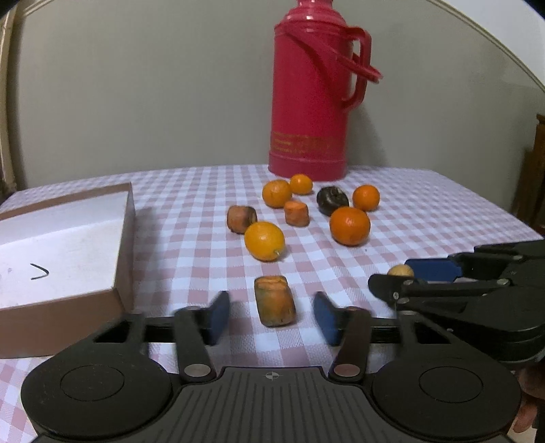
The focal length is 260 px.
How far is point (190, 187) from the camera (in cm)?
38.8
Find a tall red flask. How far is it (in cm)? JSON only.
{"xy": [316, 62], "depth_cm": 32.8}
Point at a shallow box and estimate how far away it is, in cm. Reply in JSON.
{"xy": [78, 237], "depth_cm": 23.5}
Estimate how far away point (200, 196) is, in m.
0.356
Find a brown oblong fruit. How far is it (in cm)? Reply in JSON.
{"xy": [241, 217], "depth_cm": 25.0}
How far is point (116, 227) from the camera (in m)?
0.259
